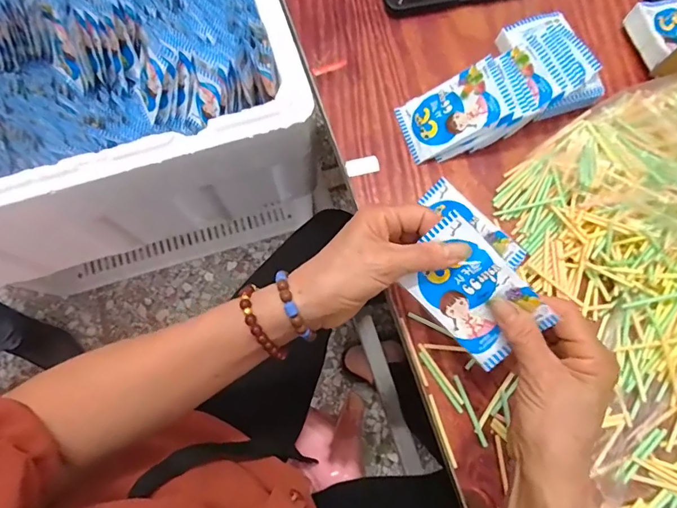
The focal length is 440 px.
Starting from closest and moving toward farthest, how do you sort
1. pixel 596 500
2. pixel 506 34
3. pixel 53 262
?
pixel 596 500 < pixel 506 34 < pixel 53 262

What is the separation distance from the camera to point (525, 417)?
0.914ft

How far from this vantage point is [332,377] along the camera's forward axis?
995 mm

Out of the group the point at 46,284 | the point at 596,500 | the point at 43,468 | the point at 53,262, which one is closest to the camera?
the point at 43,468

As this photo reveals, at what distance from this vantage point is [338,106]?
1.524 feet

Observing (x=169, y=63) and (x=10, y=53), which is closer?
(x=169, y=63)

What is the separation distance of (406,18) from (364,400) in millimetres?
762

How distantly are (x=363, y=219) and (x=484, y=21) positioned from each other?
0.328m

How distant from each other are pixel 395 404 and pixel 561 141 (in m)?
0.509

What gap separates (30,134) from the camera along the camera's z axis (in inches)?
22.56

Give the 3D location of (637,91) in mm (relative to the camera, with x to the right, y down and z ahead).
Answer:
(292, -159, 429)

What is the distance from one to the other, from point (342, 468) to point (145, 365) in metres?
0.350

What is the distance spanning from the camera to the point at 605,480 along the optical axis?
359 millimetres

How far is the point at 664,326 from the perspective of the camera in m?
0.395

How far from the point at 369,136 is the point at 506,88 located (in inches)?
5.33

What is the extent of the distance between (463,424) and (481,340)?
0.339 feet

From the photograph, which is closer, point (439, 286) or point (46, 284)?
point (439, 286)

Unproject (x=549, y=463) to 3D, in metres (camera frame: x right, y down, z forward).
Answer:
(0.128, 0.127, 0.266)

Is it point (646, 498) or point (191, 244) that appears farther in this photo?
point (191, 244)

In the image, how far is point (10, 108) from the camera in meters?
0.575

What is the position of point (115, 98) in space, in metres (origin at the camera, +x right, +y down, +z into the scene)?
(-0.293, -0.205, 0.578)

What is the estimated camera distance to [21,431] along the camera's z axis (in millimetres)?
265

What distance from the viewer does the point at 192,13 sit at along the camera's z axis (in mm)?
503
